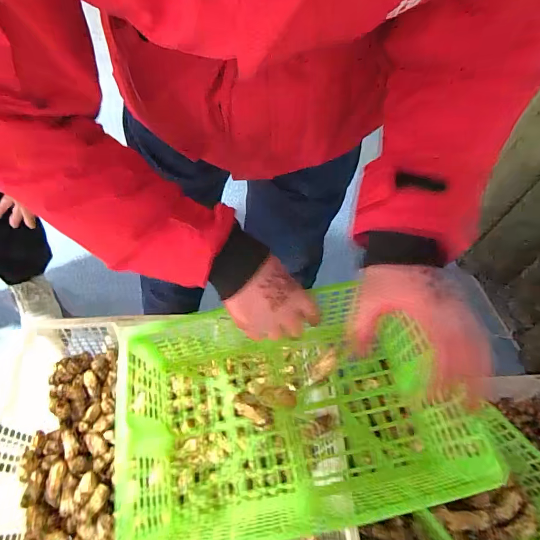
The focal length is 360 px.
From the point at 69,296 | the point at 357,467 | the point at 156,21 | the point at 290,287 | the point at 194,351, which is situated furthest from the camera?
the point at 69,296

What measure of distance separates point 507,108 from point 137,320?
0.546 metres

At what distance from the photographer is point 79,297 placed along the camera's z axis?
3.494ft

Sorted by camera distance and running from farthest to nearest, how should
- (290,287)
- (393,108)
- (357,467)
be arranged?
1. (357,467)
2. (290,287)
3. (393,108)

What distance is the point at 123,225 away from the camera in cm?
33.2

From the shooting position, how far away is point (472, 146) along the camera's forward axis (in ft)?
1.081

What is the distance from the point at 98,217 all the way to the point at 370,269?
10.23 inches

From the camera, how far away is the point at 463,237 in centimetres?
32.9

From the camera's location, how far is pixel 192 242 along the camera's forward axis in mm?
352

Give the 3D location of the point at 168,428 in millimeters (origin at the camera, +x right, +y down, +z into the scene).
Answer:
(-127, 193, 451)

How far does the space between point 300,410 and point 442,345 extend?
0.694 feet

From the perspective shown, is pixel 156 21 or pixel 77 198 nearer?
pixel 156 21

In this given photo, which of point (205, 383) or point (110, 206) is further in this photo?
point (205, 383)

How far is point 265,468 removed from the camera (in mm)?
435

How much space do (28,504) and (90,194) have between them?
1.562 feet

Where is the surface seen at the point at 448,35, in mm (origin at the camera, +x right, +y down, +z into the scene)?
(144, -192, 291)

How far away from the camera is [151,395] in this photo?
461 mm

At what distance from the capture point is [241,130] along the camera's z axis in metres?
0.391

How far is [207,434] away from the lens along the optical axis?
1.489 ft

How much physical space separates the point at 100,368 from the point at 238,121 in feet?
1.551

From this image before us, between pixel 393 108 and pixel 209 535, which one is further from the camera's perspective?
pixel 209 535

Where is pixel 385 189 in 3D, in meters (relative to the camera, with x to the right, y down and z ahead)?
(0.102, -0.073, 0.328)

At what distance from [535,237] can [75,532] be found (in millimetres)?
1277
